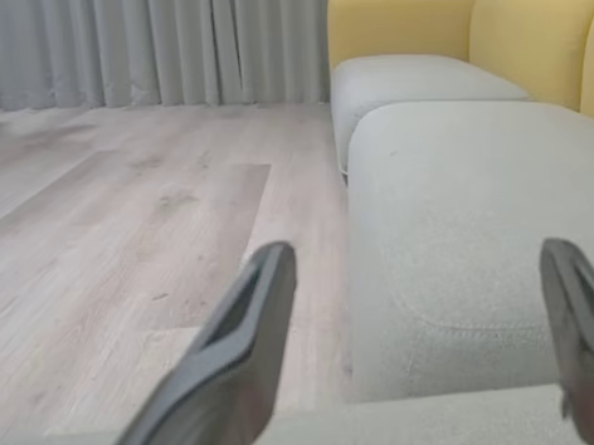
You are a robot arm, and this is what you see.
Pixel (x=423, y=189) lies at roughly 83.2 cm from the camera.
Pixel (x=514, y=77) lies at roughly 196.6 cm from the camera.
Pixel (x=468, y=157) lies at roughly 93.7 cm from the camera.
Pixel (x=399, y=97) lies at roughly 163.3 cm from the camera.
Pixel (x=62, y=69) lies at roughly 362.0 cm from the camera.
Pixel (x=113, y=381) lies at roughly 110.1 cm from the camera.
